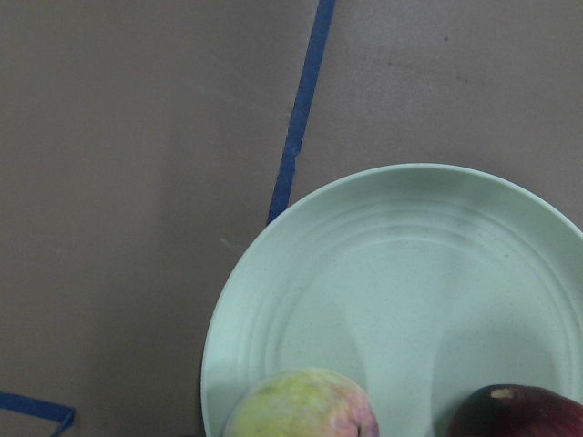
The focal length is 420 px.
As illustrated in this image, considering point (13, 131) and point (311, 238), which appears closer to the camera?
point (311, 238)

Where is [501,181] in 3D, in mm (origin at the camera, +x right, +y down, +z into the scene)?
(110, -19, 222)

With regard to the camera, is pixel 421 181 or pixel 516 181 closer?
pixel 421 181

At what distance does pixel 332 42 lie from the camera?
0.847 feet

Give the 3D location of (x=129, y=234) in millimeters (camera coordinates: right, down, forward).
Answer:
(-98, 10, 253)

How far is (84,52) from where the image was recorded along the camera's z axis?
10.20 inches

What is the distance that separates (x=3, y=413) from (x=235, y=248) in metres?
0.169

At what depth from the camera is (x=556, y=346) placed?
0.768 feet

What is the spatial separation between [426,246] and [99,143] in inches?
8.02

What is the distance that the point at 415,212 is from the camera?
0.236 metres

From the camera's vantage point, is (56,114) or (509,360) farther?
(56,114)

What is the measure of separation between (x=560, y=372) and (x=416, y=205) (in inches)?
4.83

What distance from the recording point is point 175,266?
25.1 centimetres

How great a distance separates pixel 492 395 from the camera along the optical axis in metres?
0.204

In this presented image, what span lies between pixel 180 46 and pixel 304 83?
0.079 meters

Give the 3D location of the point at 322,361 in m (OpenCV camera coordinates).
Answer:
(0.017, 0.082, 0.238)

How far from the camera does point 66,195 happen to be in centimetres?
25.5

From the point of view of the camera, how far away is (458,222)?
0.237 m

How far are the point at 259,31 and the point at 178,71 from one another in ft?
0.180

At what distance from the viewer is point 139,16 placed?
0.260m
